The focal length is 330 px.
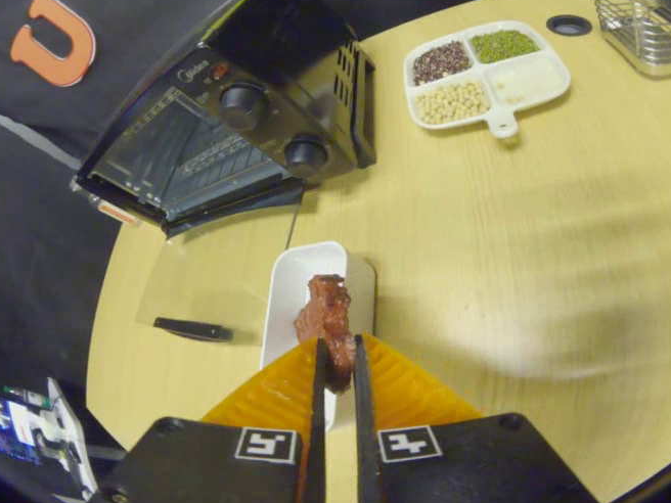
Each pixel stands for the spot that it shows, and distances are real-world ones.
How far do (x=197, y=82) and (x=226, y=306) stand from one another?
265 mm

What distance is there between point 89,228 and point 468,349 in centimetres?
100.8

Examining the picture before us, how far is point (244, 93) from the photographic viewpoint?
19.2cm

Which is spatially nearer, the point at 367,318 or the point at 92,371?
the point at 367,318

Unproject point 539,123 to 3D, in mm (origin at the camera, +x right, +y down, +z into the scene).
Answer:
(166, -113, 209)

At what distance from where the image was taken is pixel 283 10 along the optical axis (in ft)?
0.72

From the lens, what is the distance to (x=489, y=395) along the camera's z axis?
0.17 metres

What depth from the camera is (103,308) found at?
63.7 cm

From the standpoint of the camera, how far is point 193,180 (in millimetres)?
427

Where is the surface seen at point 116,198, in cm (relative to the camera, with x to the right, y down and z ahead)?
(-30.6, -7.2, 37.8)

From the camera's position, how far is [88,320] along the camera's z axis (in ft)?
2.22

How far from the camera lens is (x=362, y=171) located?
304mm

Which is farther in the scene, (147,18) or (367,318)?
(147,18)

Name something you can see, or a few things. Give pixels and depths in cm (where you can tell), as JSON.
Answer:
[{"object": "light wooden table", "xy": [599, 246], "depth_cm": 16.1}, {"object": "black toaster oven", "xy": [251, 109], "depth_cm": 20.0}, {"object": "wire basket", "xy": [640, 15]}, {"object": "white rectangular dish", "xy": [297, 287], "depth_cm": 25.6}, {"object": "round black grommet", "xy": [568, 25], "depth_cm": 19.9}]

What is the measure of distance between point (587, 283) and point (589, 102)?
17.2 centimetres

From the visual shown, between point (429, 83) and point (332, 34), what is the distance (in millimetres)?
129

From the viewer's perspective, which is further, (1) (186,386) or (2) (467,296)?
(1) (186,386)

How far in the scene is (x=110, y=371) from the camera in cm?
51.9
